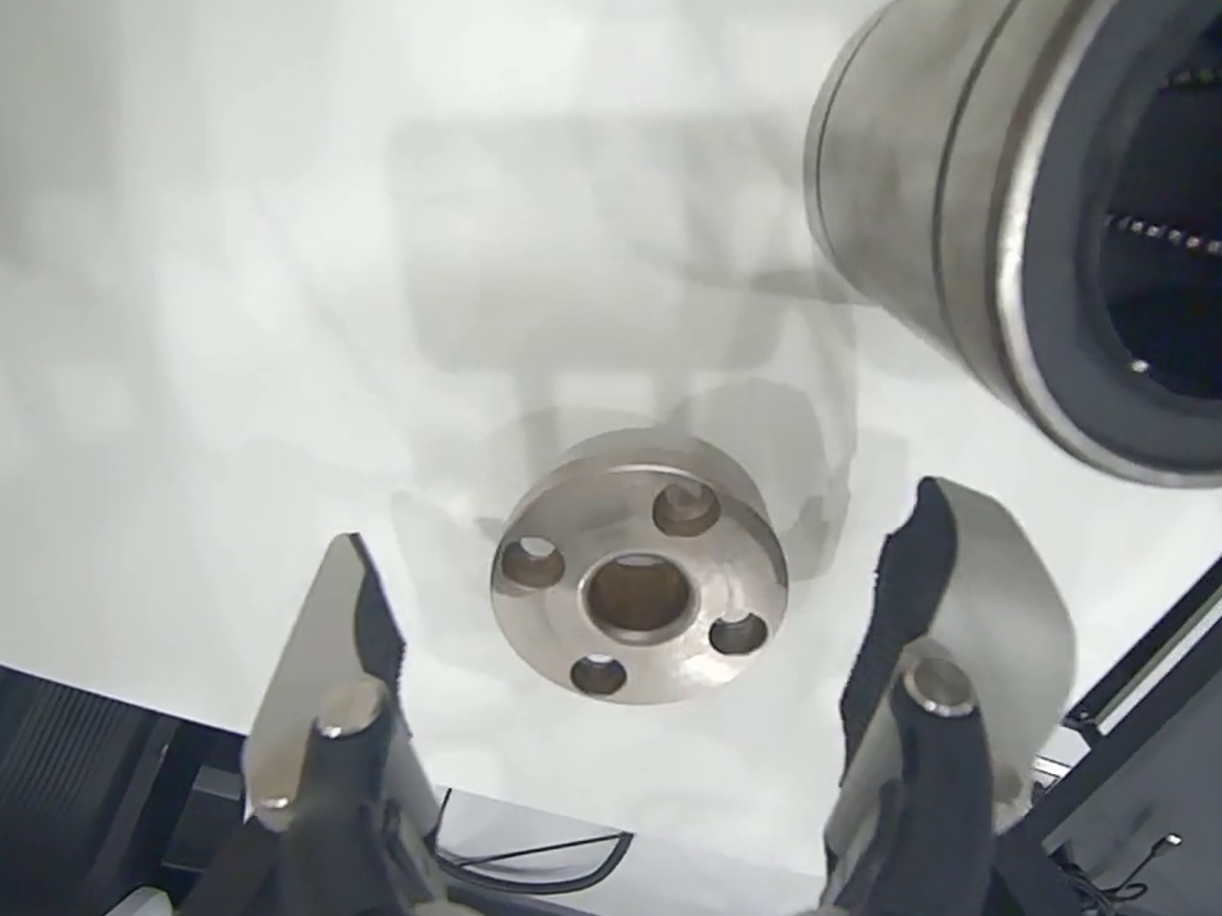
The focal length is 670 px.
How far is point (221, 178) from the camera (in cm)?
10.8
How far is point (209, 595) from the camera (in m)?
0.154
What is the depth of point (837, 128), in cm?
8.7
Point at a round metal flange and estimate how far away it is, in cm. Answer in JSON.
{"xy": [638, 590], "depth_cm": 12.2}
